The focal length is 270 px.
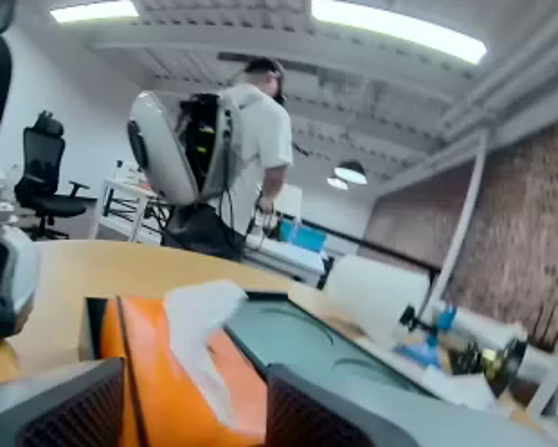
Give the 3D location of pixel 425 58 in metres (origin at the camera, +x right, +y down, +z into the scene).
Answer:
(1.788, -1.877, 2.911)

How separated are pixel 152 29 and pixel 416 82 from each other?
3821mm

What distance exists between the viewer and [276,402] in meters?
0.081

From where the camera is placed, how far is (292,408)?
0.074m

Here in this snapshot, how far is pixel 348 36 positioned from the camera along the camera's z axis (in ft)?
9.920

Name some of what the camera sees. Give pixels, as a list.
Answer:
- tissue (207, 319)
- person (238, 159)
- box (184, 374)

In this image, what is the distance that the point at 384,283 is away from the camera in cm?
52.3

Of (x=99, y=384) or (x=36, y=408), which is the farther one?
(x=99, y=384)

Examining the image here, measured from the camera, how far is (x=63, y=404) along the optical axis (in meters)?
0.045

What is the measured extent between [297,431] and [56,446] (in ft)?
0.224

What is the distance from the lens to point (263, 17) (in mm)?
3057

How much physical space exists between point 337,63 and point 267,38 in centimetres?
97.5

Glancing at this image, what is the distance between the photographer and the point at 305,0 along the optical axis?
2.636 meters

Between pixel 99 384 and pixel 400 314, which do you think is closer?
pixel 99 384

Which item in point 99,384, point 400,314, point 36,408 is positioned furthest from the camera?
point 400,314

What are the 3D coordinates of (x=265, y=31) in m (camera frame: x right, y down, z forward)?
(-0.055, -2.519, 3.239)

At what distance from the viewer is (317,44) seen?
312.9cm

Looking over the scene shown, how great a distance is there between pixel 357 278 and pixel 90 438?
21.58 inches
